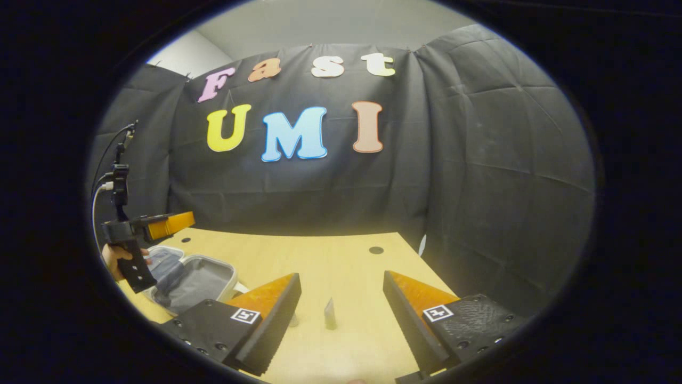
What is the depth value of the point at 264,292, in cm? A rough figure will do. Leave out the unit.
10
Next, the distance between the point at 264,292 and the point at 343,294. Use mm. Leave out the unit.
345
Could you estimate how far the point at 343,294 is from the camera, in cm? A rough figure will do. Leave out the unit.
37
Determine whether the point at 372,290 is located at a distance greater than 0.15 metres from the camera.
yes
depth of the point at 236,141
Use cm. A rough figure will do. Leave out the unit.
74
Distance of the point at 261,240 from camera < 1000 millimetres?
yes
